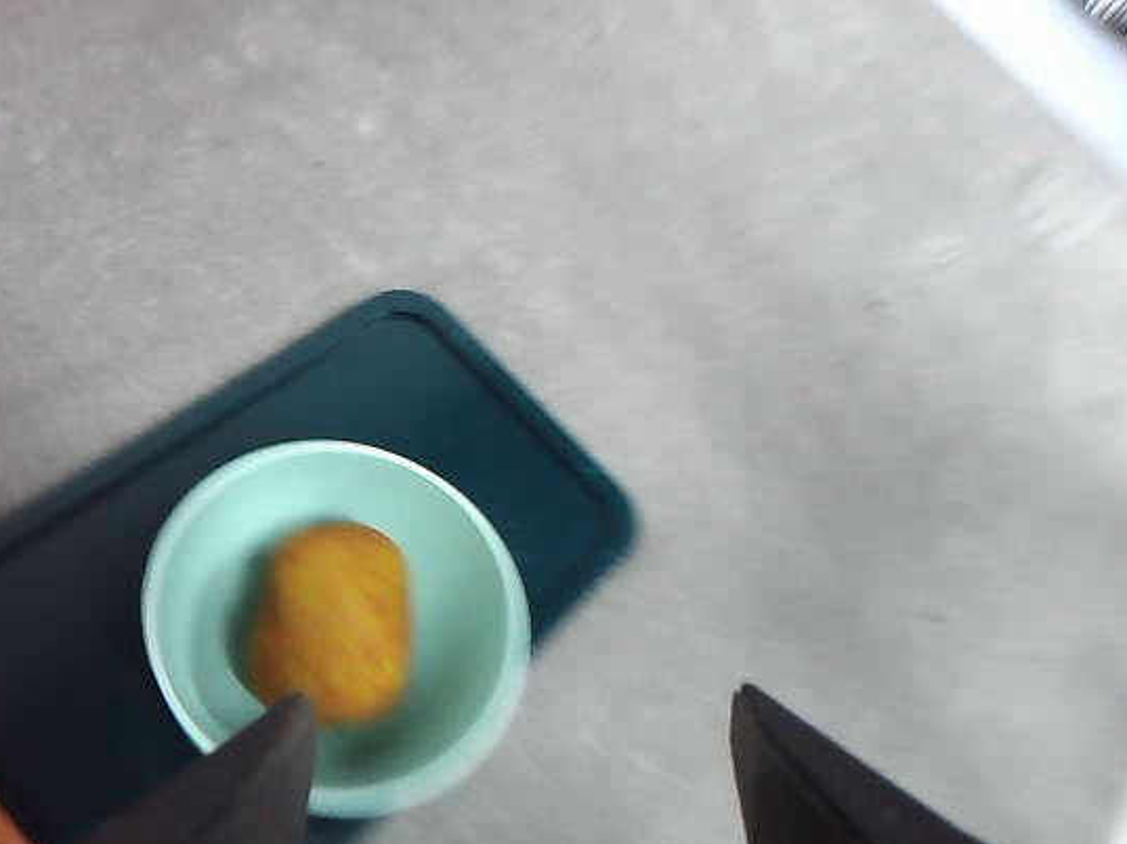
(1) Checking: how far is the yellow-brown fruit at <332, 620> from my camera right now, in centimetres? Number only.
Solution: 32.0
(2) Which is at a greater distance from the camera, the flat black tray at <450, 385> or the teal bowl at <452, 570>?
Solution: flat black tray
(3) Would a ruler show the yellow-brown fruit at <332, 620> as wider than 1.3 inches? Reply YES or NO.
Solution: YES
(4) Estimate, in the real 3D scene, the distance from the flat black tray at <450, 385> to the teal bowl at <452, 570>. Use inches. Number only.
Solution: 4.5
